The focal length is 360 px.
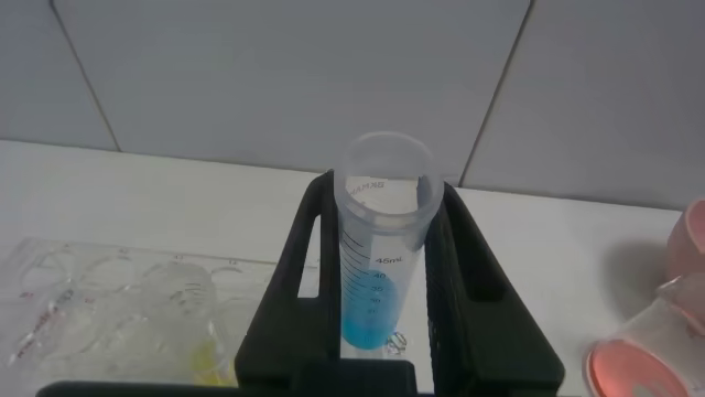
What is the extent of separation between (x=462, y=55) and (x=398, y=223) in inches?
10.50

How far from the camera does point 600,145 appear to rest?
366 millimetres

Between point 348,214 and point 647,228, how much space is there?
437 mm

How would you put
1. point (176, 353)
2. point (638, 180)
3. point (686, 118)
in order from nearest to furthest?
1. point (176, 353)
2. point (686, 118)
3. point (638, 180)

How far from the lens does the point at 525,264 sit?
343mm

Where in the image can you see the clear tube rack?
(121, 298)

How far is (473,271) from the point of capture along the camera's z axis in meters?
0.088

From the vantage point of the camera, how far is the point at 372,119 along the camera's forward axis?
36.5 centimetres

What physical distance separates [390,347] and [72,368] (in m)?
0.223

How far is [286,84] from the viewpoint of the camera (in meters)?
0.344

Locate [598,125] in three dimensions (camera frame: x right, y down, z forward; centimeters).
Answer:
(24.6, -7.6, 35.0)

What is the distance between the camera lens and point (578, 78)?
1.050 feet

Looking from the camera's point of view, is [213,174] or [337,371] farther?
[213,174]

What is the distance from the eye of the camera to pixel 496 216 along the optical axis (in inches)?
15.19

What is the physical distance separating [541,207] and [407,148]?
1.141 ft

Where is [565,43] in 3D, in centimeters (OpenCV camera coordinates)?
(18.3, -13.5, 30.0)

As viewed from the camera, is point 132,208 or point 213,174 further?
point 213,174

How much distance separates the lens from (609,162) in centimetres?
38.0

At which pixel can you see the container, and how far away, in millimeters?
(650, 353), 285 millimeters

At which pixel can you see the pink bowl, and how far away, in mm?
[695,248], 275 mm
